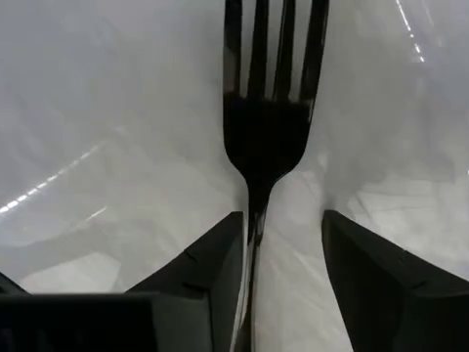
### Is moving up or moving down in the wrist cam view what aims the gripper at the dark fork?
Up.

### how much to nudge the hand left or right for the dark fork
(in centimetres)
Left by 0.9 centimetres.

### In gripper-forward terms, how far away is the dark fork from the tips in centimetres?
Around 0.6 centimetres.

